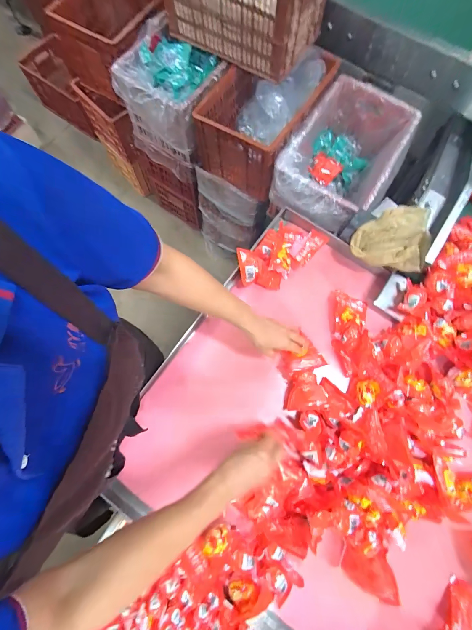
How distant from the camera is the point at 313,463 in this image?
58.4 cm

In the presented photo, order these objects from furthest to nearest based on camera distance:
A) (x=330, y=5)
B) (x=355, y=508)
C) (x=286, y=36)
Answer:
(x=330, y=5)
(x=286, y=36)
(x=355, y=508)

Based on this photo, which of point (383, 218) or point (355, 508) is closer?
point (355, 508)

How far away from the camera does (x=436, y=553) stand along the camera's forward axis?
59.6 cm

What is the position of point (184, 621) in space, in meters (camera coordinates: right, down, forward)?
(-0.128, 0.758, 0.688)

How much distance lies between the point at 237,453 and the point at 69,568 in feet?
0.815

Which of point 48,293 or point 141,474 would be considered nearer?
point 48,293

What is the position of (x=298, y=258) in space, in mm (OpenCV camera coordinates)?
(165, -149, 734)

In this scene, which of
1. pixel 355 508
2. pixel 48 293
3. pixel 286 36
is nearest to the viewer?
pixel 48 293

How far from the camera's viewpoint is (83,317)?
25.7cm

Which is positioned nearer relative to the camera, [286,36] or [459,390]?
[459,390]

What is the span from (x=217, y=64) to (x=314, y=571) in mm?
1546

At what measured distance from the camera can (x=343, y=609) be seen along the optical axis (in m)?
0.560

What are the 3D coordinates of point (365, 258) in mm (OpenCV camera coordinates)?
(322, -139, 689)

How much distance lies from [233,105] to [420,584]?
4.935 feet

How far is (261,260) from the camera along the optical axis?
74.2cm

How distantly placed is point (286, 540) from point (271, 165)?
1078mm

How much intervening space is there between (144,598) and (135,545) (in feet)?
1.822

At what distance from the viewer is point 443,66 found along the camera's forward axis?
34.32 inches

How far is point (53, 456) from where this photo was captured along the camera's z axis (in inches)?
9.14

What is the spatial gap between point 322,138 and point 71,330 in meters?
1.213

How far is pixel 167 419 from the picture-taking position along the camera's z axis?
2.105 feet

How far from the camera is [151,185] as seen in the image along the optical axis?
5.121 feet
